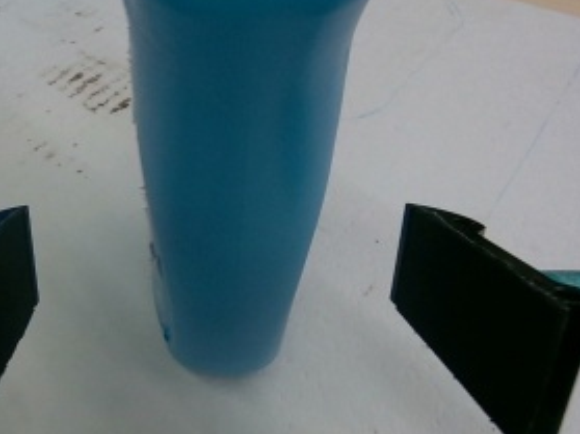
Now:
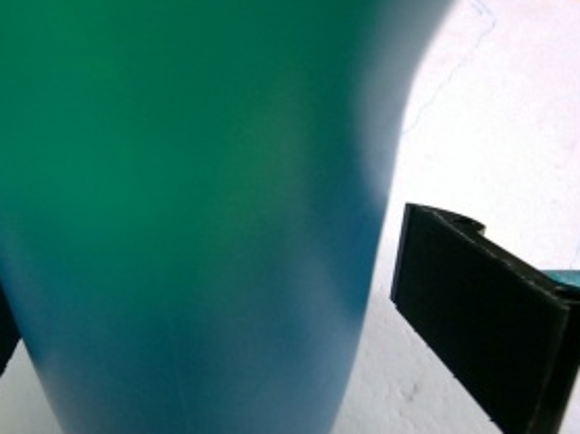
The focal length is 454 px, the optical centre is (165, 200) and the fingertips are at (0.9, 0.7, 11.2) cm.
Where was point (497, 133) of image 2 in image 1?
[452, 113]
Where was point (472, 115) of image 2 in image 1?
[434, 97]
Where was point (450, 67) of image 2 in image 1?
[422, 57]
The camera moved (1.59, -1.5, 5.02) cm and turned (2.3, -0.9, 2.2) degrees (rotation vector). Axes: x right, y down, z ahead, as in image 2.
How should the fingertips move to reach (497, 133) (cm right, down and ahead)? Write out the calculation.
Match in image 1: (452, 113)
Lens distortion: small
With the camera's turn undone = (452, 113) rotated by (-2.3, 0.9, -2.2) degrees = (457, 120)
Parallax in x = 457 - 497 = -40 px
Pixels from centre = 457 - 165 = 292 px
Depth = (focal length * move right - pixels from centre * move ahead) / parallax = (454 * 1.59 - 292 * 5.02) / (-40) = (721.86 - 1465.84) / (-40) = -743.98 / (-40) = 18.6 cm
Right of the camera ≈ 13.8 cm
Down from the camera ≈ -2.8 cm
From the fingertips = (right, down, depth) - fingertips = (13.8, -2.8, 18.6) - (0.9, 0.7, 11.2) = (12.9, -3.5, 7.4) cm
Is that point where the fingertips would close? no
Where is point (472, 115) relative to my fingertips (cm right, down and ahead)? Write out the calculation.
Match in image 1: (434, 97)
Lens distortion: small
With the camera's turn undone = (434, 97) rotated by (-2.3, 0.9, -2.2) degrees = (437, 105)
Parallax in x = 437 - 472 = -35 px
Pixels from centre = 437 - 165 = 272 px
Depth = (focal length * move right - pixels from centre * move ahead) / parallax = (454 * 1.59 - 272 * 5.02) / (-35) = (721.86 - 1365.44) / (-35) = -643.58 / (-35) = 18.4 cm
Right of the camera ≈ 12.6 cm
Down from the camera ≈ -3.5 cm
From the fingertips = (right, down, depth) - fingertips = (12.6, -3.5, 18.4) - (0.9, 0.7, 11.2) = (11.7, -4.2, 7.2) cm
Is that point where the fingertips would close? no
